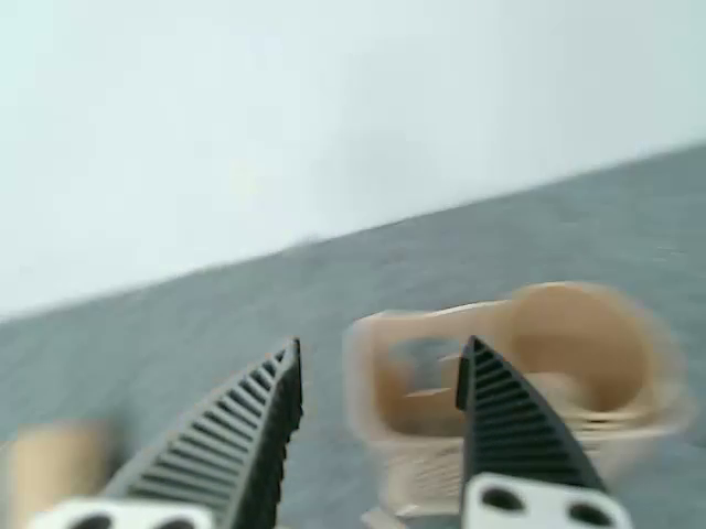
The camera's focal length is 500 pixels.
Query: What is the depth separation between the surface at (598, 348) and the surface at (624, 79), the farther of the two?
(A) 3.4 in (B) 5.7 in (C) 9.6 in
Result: C
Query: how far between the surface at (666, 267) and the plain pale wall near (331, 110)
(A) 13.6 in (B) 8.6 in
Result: A
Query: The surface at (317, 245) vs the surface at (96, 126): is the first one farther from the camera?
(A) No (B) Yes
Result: B
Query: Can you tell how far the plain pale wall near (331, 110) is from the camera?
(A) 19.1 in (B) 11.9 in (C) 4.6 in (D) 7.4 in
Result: A
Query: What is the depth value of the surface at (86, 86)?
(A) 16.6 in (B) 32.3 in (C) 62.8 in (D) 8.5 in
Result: A
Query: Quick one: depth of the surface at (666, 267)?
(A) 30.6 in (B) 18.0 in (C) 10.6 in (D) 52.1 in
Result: B
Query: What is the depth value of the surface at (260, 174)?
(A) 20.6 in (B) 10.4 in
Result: A
